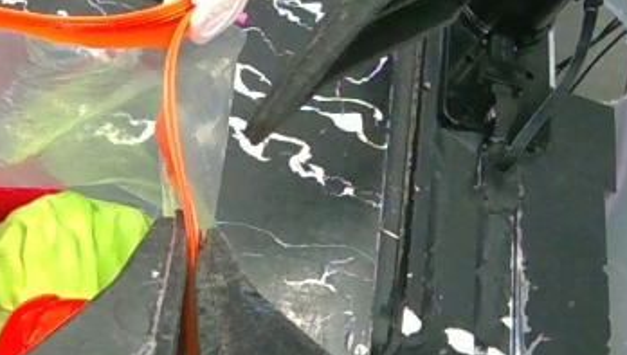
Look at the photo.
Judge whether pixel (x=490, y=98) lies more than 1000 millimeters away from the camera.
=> No
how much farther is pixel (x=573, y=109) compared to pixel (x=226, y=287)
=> 412 millimeters
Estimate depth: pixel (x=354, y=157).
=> 462 millimeters
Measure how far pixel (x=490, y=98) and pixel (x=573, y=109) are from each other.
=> 61 millimeters
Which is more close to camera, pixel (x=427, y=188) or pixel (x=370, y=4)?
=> Pixel (x=370, y=4)
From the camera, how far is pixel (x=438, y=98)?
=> 496 millimeters
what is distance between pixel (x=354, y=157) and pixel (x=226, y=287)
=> 356 millimeters
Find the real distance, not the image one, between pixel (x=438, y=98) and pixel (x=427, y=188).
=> 63 millimeters
